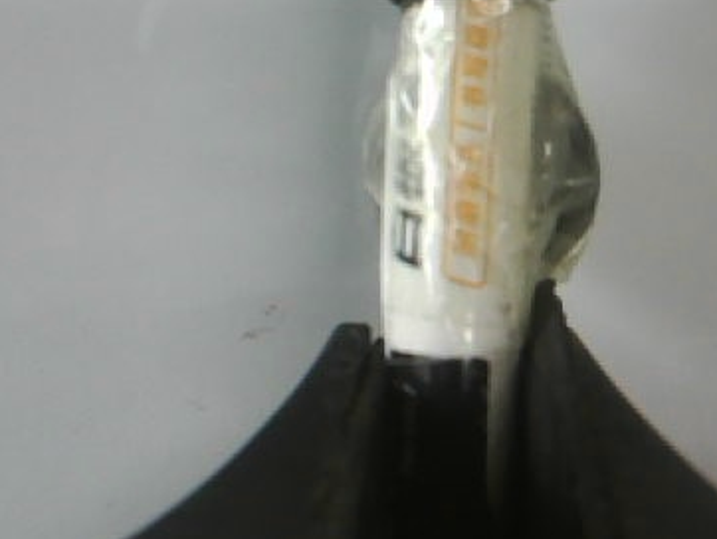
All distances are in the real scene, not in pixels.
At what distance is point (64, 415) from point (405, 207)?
6.7 centimetres

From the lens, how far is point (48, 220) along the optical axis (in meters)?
0.144

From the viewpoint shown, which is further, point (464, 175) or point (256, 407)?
point (256, 407)

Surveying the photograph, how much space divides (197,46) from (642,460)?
86 millimetres

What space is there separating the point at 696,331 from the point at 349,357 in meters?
0.067

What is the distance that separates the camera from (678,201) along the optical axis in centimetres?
14.7

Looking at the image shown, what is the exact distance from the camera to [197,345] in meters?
0.149

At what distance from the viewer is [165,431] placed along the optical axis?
15.2 cm

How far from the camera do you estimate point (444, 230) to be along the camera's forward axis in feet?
0.362

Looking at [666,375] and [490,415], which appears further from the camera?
[666,375]

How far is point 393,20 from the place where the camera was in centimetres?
14.0

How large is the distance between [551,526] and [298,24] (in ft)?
0.260

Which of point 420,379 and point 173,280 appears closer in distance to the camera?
point 420,379

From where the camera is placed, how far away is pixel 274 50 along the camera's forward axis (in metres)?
0.140

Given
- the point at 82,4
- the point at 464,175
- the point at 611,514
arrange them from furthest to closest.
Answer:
the point at 82,4
the point at 464,175
the point at 611,514

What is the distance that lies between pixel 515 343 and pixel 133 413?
65 millimetres

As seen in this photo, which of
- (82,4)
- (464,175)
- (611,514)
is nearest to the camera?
(611,514)

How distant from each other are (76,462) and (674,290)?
0.094 m

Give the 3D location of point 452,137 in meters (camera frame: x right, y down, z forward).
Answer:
(0.011, -0.015, 0.109)

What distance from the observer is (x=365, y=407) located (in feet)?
0.338

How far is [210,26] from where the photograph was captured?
0.139 meters

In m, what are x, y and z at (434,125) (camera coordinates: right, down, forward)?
(0.009, -0.016, 0.110)

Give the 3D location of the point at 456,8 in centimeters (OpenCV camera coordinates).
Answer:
(1.1, -3.0, 10.9)
